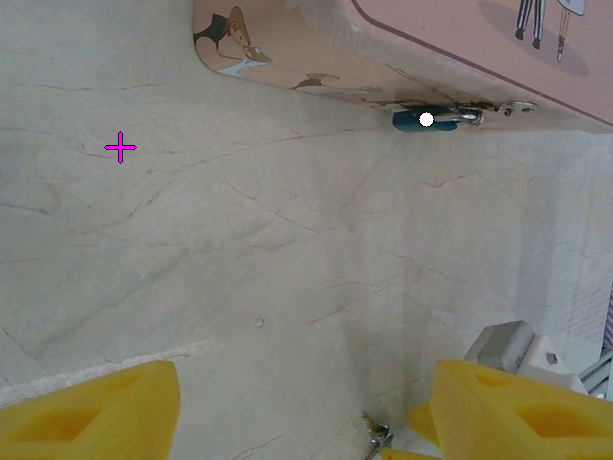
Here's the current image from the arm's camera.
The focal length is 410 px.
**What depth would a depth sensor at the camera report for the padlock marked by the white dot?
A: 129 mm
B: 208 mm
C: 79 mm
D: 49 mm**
B

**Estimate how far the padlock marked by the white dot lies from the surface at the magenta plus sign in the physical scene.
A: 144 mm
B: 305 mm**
A

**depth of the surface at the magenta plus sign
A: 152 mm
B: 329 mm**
A

